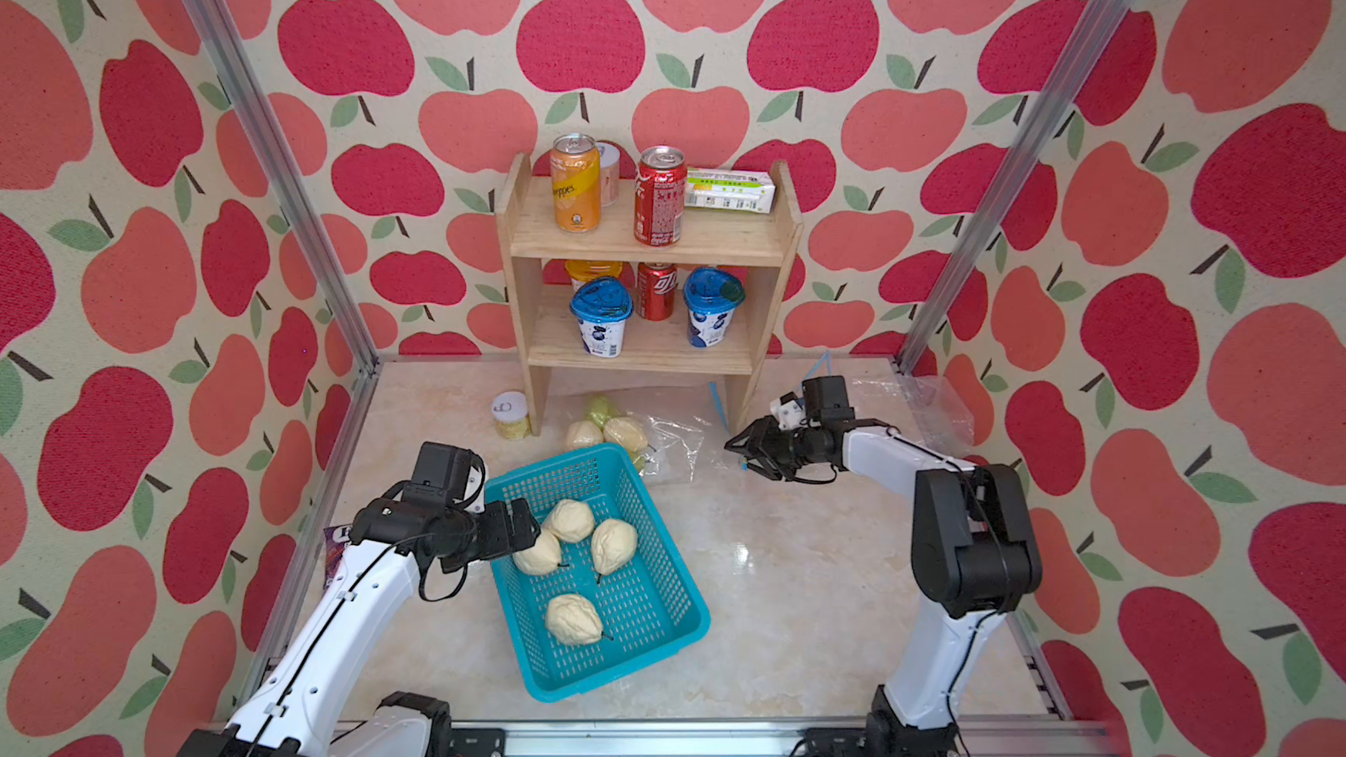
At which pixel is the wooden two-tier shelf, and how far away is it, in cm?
(659, 349), 95.5 cm
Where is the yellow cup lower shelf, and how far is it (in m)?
(579, 272), 0.932 m
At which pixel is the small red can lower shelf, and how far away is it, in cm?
(655, 284), 92.2 cm
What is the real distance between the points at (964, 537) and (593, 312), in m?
0.568
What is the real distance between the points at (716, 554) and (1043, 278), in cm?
67.5
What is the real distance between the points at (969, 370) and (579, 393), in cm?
73.9
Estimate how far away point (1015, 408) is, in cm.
95.6
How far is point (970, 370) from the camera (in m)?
1.044
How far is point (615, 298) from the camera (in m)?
0.889
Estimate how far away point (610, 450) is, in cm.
95.3
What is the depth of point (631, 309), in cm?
87.0
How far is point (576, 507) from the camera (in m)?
0.926
